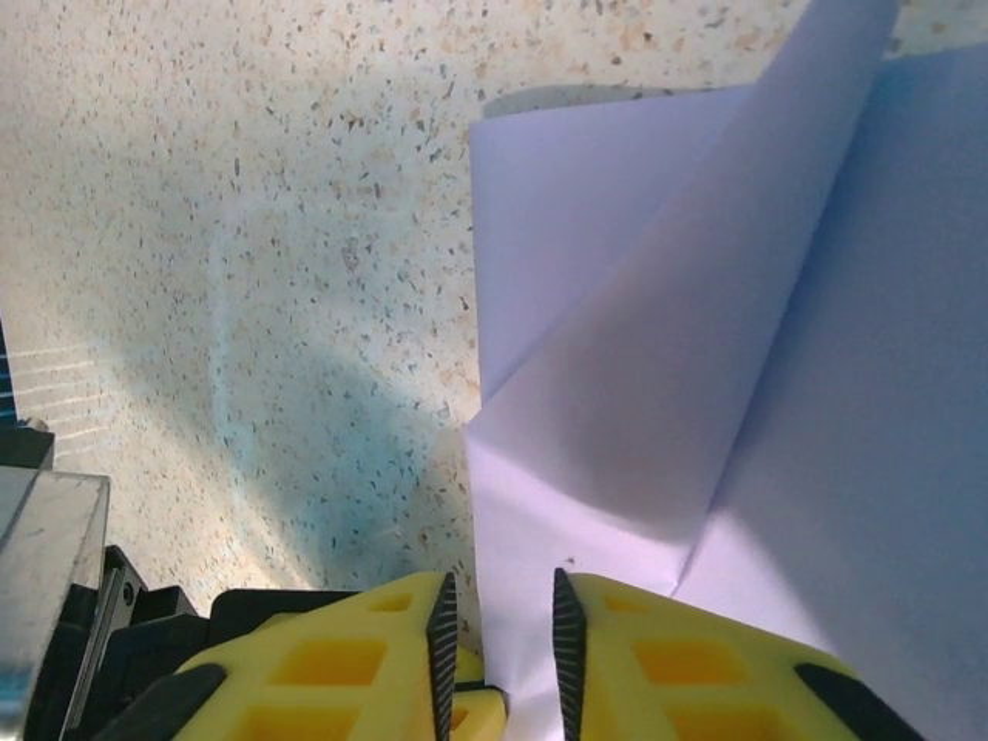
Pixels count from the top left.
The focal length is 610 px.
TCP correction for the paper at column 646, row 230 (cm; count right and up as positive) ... +2, +5
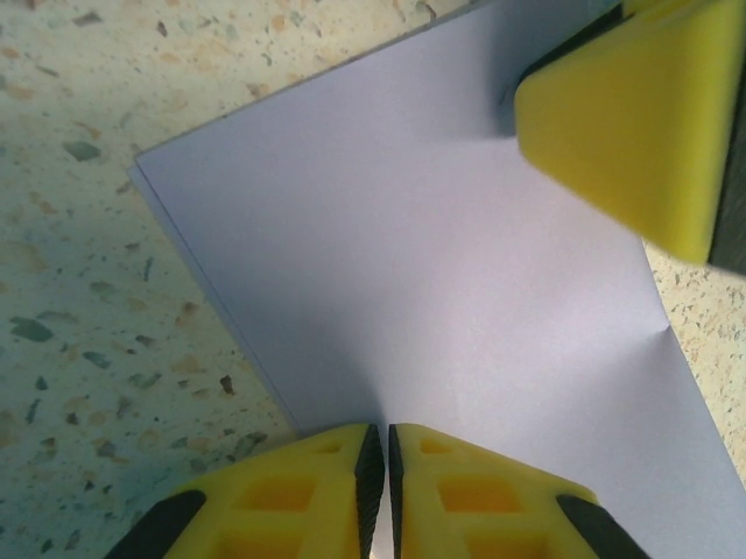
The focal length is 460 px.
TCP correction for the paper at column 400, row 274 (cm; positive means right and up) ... +0, +3
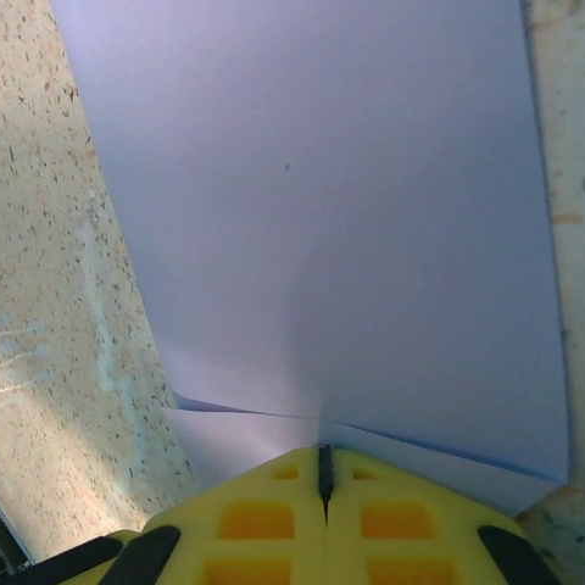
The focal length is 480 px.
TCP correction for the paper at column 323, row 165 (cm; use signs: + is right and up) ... +0, +6
